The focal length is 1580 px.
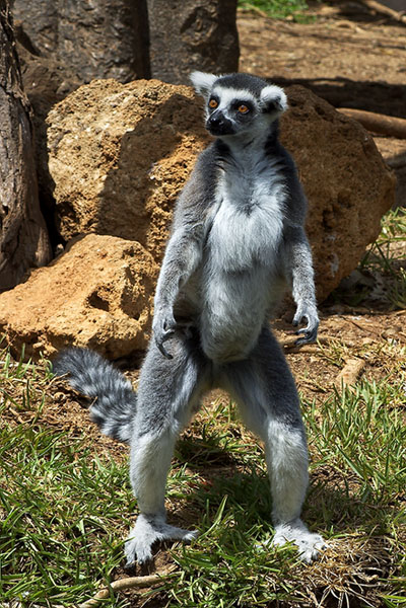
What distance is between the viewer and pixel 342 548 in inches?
287

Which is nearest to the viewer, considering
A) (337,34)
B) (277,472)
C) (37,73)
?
(277,472)

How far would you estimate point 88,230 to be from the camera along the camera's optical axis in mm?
11320

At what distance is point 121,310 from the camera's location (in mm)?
9977

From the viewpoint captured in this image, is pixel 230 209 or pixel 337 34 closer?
pixel 230 209

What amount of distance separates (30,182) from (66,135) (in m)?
0.87

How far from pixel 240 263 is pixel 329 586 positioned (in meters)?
1.48

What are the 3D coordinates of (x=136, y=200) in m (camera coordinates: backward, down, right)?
(-11.12, -0.73, -0.47)

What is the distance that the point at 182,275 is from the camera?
7074 millimetres

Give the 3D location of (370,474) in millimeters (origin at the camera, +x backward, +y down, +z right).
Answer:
(-8227, 891, 875)

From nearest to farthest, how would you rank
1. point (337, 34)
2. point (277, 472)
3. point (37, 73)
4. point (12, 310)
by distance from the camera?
point (277, 472), point (12, 310), point (37, 73), point (337, 34)

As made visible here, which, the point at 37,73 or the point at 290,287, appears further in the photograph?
the point at 37,73

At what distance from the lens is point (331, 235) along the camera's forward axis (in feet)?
38.7

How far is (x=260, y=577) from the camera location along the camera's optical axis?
22.8 feet

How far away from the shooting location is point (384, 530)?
7.56 m

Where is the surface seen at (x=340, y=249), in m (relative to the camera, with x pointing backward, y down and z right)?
(-11.80, -0.41, 1.03)

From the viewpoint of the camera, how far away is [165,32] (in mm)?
14375

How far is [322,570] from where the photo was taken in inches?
279

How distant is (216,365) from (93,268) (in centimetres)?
309

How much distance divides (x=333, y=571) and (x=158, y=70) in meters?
8.22

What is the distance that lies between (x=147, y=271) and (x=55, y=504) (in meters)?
3.21

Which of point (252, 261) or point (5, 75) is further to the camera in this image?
point (5, 75)

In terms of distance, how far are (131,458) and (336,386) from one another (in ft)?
10.9
